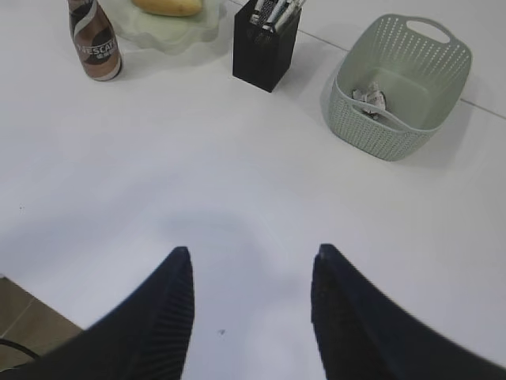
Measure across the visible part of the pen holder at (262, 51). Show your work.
True size ≈ 9.3 cm
Edge pixels: (234, 40), (292, 52)
Apparent size = sqrt((292 - 234)^2 + (52 - 40)^2) = 59 px
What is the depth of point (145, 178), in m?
0.511
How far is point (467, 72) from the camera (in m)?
0.538
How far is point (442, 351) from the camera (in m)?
0.067
